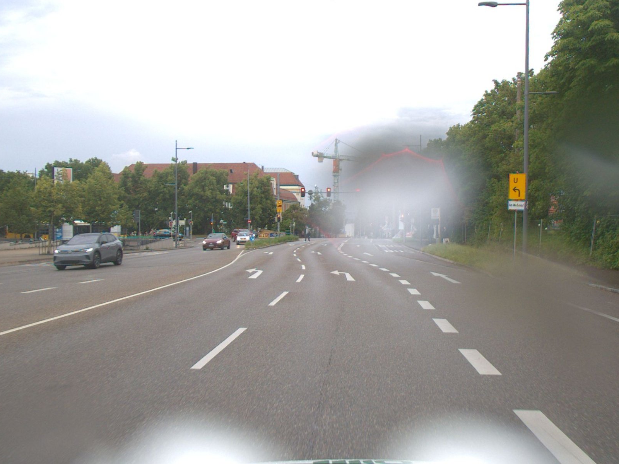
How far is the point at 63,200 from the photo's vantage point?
41.6m

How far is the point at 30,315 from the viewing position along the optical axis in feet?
37.9

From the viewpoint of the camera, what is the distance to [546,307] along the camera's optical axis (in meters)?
13.7

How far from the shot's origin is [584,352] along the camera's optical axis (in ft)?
27.5

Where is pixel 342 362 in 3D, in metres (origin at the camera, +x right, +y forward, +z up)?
(0.40, 7.58, -1.50)

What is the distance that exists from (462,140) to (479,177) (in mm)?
11233

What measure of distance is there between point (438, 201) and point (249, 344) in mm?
55380

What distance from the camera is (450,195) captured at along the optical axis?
61.3m

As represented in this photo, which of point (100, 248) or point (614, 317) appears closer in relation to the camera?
point (614, 317)

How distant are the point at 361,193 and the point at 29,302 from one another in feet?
203

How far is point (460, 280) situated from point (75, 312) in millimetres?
12724

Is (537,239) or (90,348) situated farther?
(537,239)

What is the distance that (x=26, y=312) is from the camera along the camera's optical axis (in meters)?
12.0

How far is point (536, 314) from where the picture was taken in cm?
1234

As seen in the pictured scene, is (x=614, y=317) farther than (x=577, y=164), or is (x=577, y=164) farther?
(x=577, y=164)

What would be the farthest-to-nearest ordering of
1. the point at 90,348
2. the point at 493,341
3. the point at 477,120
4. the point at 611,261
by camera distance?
the point at 477,120, the point at 611,261, the point at 493,341, the point at 90,348

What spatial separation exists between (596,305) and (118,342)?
33.6 ft

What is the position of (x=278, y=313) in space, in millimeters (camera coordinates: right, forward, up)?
(-586, 11849, -1460)

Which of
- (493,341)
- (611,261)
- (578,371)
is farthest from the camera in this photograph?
(611,261)

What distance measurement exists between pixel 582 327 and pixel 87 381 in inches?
318

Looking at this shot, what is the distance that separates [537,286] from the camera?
719 inches

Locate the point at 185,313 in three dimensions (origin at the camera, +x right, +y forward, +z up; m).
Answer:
(-2.27, 11.56, -1.43)

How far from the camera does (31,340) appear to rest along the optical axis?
8698 mm
